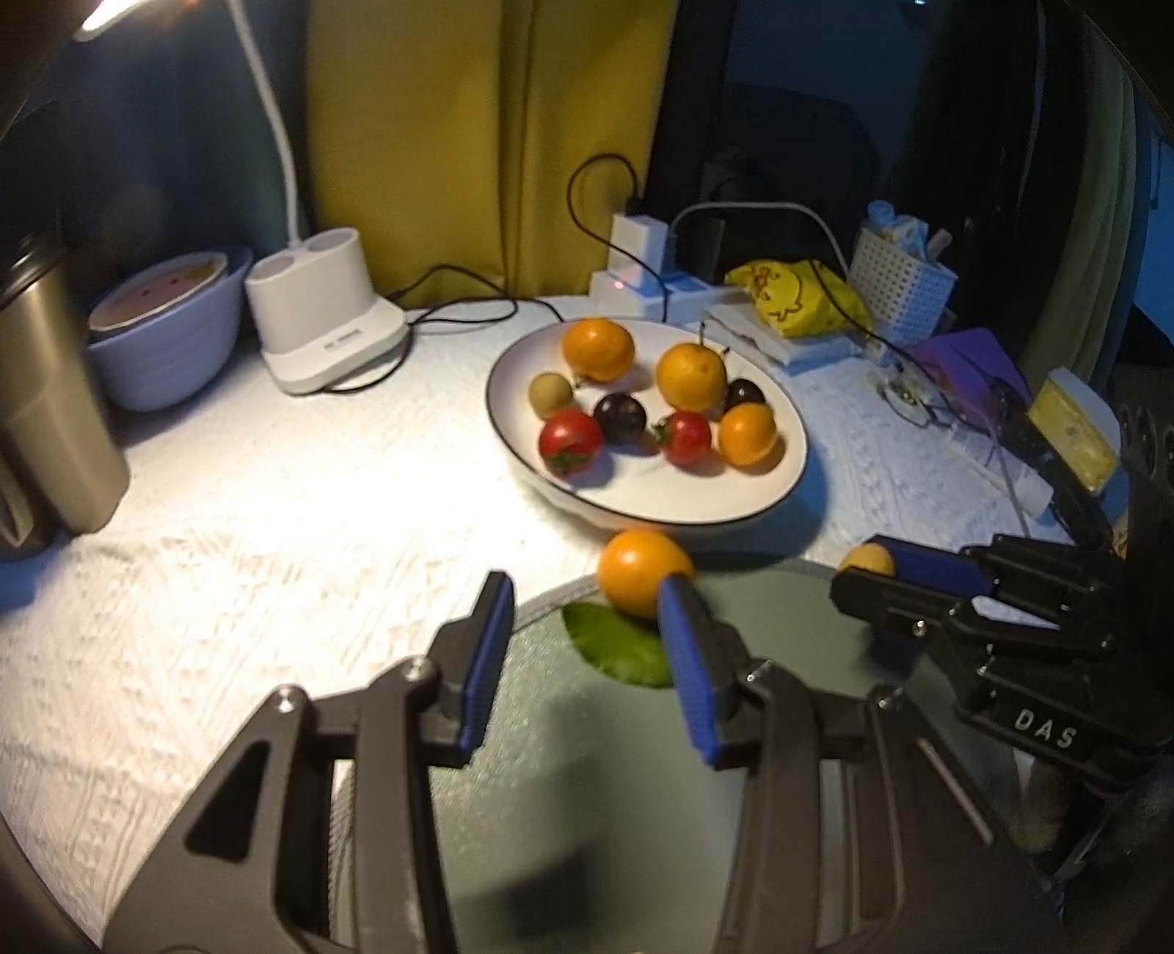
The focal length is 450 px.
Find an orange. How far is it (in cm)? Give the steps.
Location: (637, 561)
Edges: (610, 602), (670, 538)
Apparent size = sqrt((670 - 610)^2 + (602 - 538)^2) = 88 px
Actual size: about 3.2 cm
Distance = focal length * actual size / apparent size = 450 * 3.2 / 88 = 16.4 cm
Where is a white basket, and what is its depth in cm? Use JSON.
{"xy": [902, 289], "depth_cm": 35.0}
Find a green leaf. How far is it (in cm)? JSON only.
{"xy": [617, 643], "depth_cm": 16.1}
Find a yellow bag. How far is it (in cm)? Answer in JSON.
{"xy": [789, 296], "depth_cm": 32.3}
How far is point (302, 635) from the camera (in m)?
0.146
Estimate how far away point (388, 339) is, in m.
0.272
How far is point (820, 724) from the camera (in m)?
0.064
